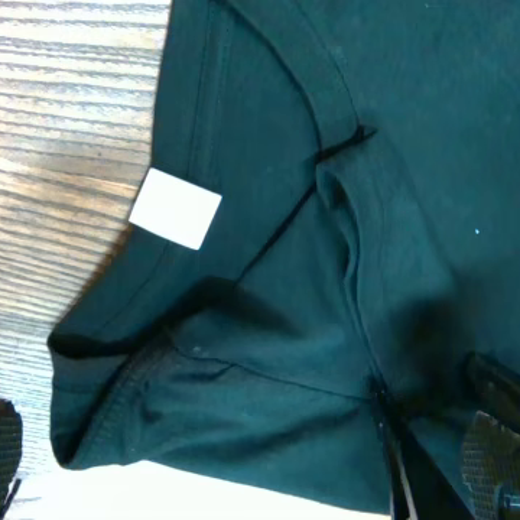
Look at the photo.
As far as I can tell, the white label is 21.6 centimetres from the camera.
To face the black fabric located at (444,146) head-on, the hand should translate 9.4 centimetres right and 2.3 centimetres up.
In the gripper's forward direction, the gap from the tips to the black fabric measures 15.2 centimetres.
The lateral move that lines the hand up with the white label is 3.2 centimetres left.
